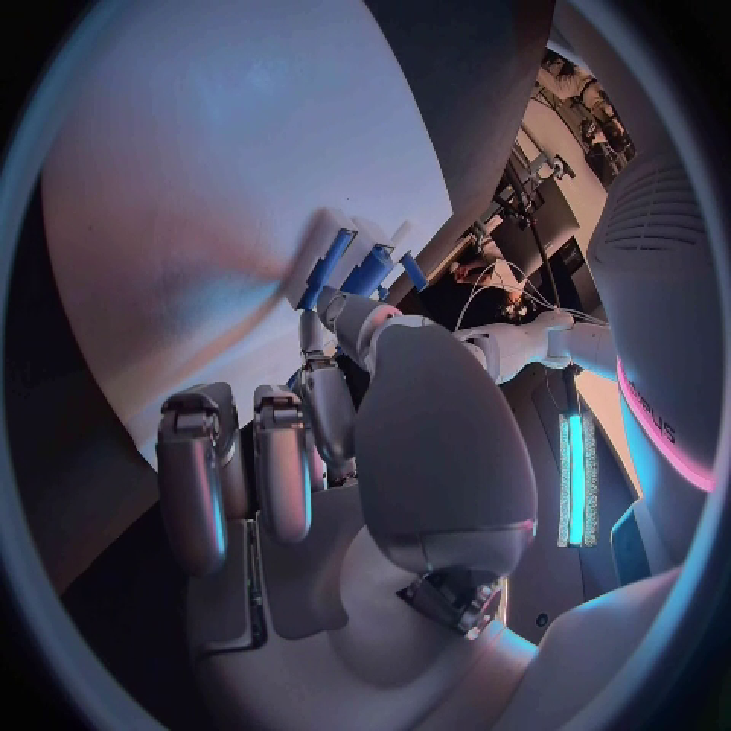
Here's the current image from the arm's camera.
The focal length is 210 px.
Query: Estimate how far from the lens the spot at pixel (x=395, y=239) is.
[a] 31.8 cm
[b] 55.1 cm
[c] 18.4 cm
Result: [c] 18.4 cm
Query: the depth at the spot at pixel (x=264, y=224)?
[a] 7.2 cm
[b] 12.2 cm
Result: [a] 7.2 cm
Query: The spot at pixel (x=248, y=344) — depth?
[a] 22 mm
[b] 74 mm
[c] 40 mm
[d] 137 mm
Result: [d] 137 mm
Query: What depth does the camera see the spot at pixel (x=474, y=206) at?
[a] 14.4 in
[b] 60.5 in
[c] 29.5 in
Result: [a] 14.4 in
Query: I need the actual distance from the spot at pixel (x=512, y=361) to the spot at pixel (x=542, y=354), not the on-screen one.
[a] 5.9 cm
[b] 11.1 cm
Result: [b] 11.1 cm
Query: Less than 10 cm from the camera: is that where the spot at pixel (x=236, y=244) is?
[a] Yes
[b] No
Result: [a] Yes
